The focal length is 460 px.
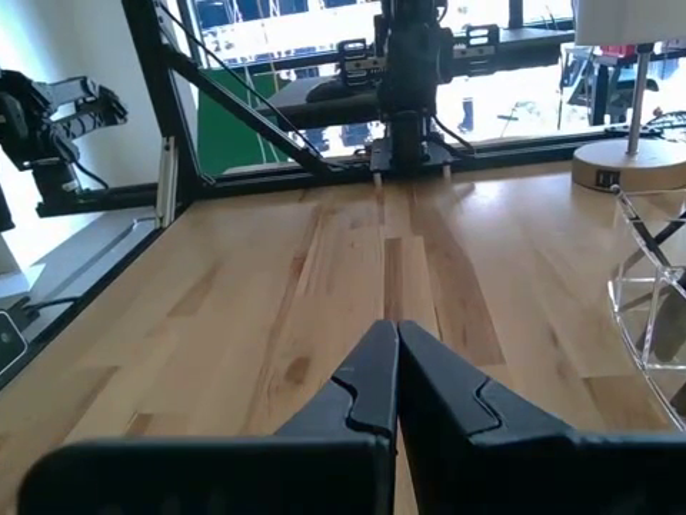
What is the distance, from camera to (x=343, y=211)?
2.092ft

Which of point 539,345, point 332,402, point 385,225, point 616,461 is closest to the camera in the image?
point 616,461

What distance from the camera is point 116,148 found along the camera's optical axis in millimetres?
3516

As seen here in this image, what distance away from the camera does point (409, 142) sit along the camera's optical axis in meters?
0.704

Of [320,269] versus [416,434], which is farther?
[320,269]

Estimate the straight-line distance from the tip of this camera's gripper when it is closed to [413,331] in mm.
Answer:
11

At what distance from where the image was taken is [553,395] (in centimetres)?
29.4

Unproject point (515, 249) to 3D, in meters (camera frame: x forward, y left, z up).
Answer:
(0.470, -0.176, 0.008)

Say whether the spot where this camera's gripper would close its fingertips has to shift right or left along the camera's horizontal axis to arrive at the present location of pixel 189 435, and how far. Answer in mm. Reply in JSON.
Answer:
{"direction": "left", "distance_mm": 116}

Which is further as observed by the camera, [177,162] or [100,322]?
[177,162]

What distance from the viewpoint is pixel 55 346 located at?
16.96 inches

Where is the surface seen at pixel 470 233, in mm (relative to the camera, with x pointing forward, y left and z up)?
(518, -144, 26)

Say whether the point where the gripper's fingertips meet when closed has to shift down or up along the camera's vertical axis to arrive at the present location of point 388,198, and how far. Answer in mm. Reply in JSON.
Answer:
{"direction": "up", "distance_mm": 102}

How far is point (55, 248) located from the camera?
10.364ft

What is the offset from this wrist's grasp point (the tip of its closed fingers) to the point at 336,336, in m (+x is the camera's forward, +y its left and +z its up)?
(0.276, 0.019, -0.047)

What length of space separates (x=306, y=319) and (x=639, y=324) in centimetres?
26.5

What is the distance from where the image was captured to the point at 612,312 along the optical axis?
359mm

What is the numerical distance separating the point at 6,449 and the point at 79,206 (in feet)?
1.866

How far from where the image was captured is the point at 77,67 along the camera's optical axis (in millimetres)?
3252

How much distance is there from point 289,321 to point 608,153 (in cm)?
47.6

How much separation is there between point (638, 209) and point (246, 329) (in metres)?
0.446

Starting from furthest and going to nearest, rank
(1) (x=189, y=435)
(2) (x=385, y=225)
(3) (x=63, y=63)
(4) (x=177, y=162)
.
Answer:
(3) (x=63, y=63), (4) (x=177, y=162), (2) (x=385, y=225), (1) (x=189, y=435)

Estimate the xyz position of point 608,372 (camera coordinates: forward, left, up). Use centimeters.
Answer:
(30.4, -17.8, -7.7)

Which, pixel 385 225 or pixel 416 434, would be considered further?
pixel 385 225

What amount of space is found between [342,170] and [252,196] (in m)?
0.149

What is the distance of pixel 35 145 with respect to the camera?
0.708 m

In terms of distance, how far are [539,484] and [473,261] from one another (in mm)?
436
